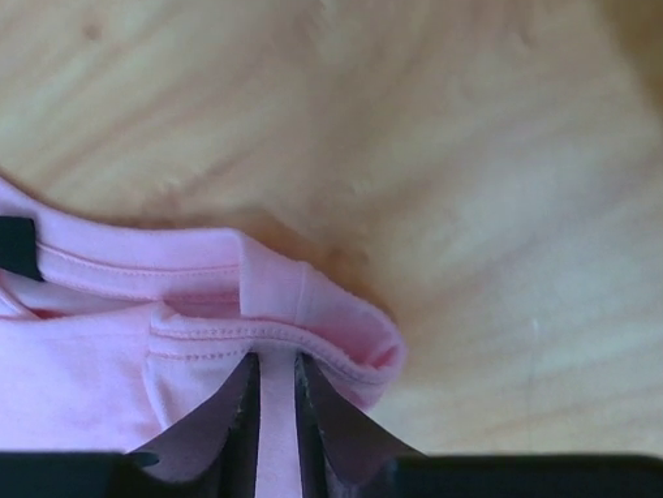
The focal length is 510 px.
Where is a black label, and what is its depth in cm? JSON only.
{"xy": [11, 245], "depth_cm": 15.6}
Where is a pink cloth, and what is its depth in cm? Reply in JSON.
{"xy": [276, 383], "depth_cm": 15.3}
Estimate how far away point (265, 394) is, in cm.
15.6
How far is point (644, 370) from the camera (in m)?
0.130
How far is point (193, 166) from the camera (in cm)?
14.1
